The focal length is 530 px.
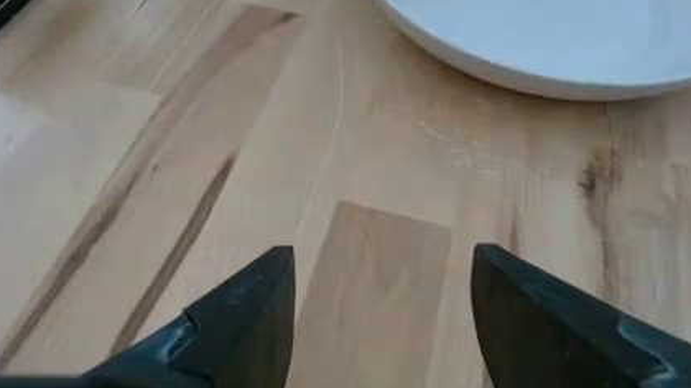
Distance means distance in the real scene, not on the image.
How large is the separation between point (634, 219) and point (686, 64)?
9.2 centimetres

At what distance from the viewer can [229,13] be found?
0.858ft

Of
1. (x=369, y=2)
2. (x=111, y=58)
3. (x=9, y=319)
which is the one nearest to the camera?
(x=9, y=319)

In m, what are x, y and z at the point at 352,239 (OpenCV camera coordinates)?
(0.002, 0.016, 0.192)

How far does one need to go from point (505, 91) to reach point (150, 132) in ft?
0.505

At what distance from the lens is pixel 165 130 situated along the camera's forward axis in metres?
0.217

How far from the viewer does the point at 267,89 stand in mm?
233

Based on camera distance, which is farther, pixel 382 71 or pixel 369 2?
pixel 369 2

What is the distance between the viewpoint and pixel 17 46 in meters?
0.242

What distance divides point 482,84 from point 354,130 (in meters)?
0.065

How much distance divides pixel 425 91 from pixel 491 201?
0.061 meters

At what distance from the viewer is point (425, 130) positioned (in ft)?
0.733

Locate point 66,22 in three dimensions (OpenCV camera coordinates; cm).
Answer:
(-13.5, -8.3, 25.3)

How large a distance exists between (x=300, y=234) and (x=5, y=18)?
18.6 centimetres

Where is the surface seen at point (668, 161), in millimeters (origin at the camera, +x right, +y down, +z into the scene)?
(131, -13, 220)

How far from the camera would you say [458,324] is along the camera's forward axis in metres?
0.176

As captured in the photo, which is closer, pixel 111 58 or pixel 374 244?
pixel 374 244

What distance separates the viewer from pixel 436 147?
0.717 ft

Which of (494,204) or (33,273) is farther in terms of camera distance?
(494,204)

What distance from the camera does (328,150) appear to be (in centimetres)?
21.5

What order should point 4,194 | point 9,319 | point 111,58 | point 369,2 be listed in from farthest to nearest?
point 369,2 → point 111,58 → point 4,194 → point 9,319

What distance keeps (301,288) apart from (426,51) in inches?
5.21

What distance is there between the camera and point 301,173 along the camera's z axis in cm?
20.8
